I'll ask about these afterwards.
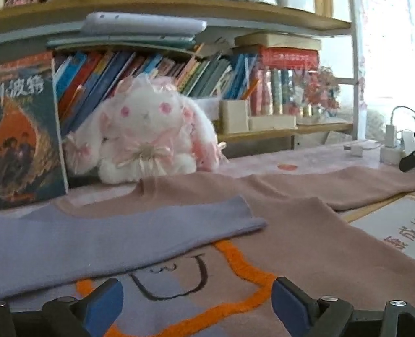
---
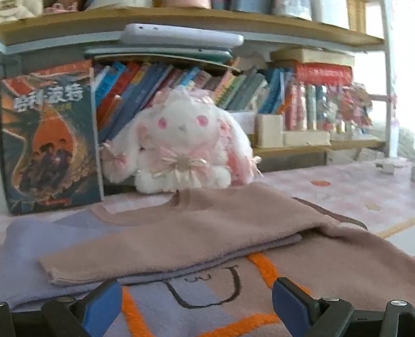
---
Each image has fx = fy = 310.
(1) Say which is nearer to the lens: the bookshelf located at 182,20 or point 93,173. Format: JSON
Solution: {"result": "point 93,173"}
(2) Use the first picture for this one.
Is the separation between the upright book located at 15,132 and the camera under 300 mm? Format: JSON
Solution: {"result": false}
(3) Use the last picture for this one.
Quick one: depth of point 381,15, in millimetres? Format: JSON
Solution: {"result_mm": 705}
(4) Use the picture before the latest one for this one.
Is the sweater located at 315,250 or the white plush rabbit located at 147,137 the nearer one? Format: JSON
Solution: {"result": "sweater"}
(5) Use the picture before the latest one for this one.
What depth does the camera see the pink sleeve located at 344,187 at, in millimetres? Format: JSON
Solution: {"result_mm": 446}
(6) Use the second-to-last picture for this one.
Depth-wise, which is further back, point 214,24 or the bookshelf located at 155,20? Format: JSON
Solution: {"result": "point 214,24"}
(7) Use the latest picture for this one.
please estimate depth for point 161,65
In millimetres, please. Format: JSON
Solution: {"result_mm": 618}
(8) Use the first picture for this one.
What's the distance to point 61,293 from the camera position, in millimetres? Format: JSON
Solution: {"result_mm": 213}
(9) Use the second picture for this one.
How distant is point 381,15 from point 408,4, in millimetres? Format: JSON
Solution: {"result_mm": 745}
